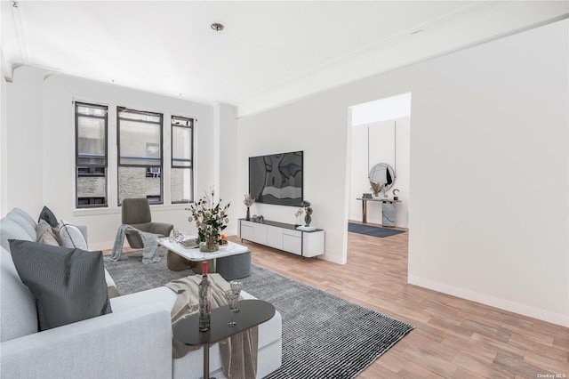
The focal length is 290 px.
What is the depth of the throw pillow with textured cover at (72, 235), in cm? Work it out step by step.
Edges: (61, 221), (87, 250)
Physical size ~ 37.9 cm
Size in the image = sqrt((87 - 61)**2 + (250 - 221)**2) = 39 px
Depth = focal length * physical size / size in the image = 290 * 37.9 / 39 = 281.8 cm
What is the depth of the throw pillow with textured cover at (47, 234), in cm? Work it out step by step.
Edges: (45, 221), (45, 244)
Physical size ~ 21.4 cm
Size in the image = 244 - 221 = 23 px
Depth = focal length * physical size / size in the image = 290 * 21.4 / 23 = 269.8 cm
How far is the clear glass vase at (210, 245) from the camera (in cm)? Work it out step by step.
Edges: (199, 244), (219, 244)
Physical size ~ 25.9 cm
Size in the image = 219 - 199 = 20 px
Depth = focal length * physical size / size in the image = 290 * 25.9 / 20 = 375.6 cm
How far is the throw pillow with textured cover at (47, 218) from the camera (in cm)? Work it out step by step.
Edges: (39, 216), (59, 224)
Physical size ~ 28.3 cm
Size in the image = sqrt((59 - 39)**2 + (224 - 216)**2) = 22 px
Depth = focal length * physical size / size in the image = 290 * 28.3 / 22 = 373.0 cm
